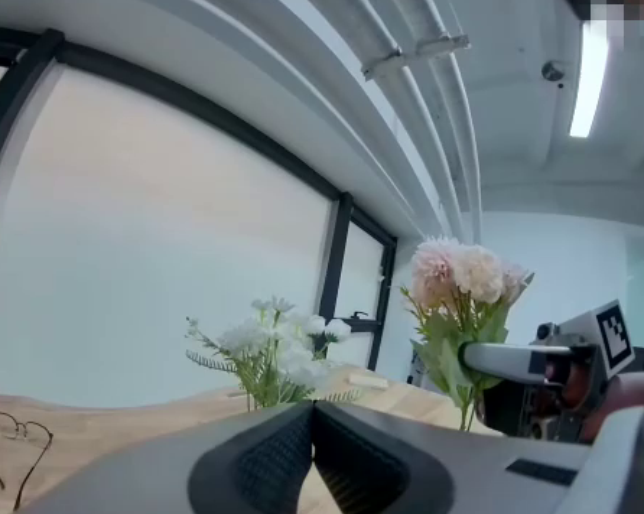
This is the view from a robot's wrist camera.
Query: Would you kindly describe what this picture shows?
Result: A gripper's dark fingers reach over a wooden table holding white flowers and a pair of eyeglasses, while another gripper on the right holds a bunch of pink flowers, in a bright room with large windows and white ceiling pipes.
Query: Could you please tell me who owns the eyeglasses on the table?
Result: I'm sorry, but the photo can't show who owns the eyeglasses.
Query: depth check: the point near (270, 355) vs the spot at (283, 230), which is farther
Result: The spot at (283, 230)
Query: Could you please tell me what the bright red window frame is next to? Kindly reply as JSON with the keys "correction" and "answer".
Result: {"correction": "The window frame is black or dark, not bright red.", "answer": "The dark window frame surrounds pale window panes and is next to a light-coloured wall."}
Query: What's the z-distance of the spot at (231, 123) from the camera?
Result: About 872 millimetres
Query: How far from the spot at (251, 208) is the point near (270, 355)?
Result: About 937 millimetres
